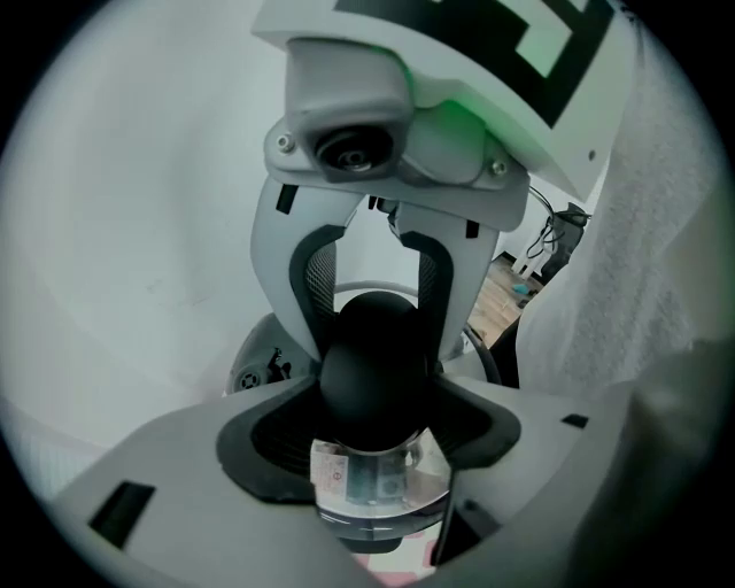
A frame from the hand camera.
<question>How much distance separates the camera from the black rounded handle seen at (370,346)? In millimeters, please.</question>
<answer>91</answer>
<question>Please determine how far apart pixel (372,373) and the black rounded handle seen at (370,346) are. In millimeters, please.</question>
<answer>15</answer>
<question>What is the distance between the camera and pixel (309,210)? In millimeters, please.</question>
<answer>72</answer>
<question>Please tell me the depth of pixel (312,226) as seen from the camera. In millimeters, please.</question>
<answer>76</answer>
